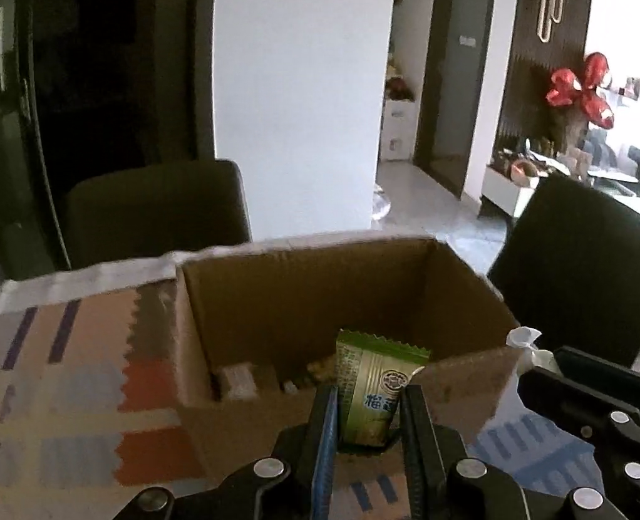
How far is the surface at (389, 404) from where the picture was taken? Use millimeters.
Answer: 116 mm
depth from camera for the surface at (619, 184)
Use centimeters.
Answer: 248.0 cm
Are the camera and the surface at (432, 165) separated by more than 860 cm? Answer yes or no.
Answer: no
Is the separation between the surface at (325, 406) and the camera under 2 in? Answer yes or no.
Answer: no
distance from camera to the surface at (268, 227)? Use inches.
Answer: 58.6 in
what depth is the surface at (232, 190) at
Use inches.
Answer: 28.8 in
